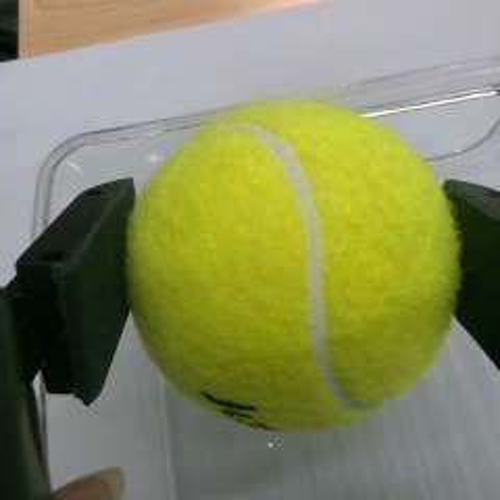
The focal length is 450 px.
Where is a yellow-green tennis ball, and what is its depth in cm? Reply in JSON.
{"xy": [292, 273], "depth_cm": 7.6}
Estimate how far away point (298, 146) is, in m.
0.081
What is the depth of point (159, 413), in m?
0.151
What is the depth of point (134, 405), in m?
0.153
